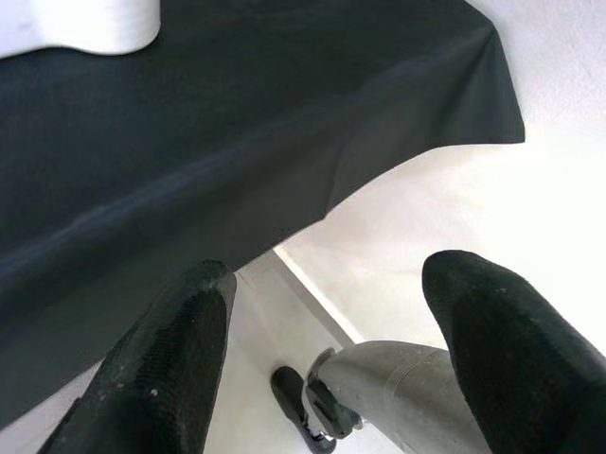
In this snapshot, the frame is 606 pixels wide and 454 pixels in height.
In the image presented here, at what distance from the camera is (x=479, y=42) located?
0.301 metres

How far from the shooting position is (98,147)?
162mm

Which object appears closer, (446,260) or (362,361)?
(446,260)

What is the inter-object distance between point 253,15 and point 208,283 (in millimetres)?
208

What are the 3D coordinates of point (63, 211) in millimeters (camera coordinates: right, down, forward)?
(-95, -6, 146)

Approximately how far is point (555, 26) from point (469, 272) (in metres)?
0.310

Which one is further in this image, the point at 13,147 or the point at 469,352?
the point at 13,147

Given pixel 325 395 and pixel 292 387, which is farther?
pixel 292 387

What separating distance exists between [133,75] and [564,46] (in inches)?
12.39

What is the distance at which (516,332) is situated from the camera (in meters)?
0.067

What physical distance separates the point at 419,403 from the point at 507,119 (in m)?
0.257

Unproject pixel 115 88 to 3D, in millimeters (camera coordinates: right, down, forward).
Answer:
(-92, -66, 180)

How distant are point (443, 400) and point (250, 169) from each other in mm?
219

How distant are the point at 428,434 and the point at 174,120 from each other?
0.274 meters

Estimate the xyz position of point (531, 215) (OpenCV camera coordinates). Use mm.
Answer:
(229, -12, 391)

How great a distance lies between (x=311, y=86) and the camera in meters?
0.218

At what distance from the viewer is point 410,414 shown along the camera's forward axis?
0.988 ft

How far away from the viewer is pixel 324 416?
45.1 centimetres

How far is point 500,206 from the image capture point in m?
0.409

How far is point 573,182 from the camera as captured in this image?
34.7cm

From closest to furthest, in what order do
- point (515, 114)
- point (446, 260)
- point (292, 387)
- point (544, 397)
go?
point (544, 397) < point (446, 260) < point (515, 114) < point (292, 387)

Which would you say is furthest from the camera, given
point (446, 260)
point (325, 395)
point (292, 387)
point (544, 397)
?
point (292, 387)

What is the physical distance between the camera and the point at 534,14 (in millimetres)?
298
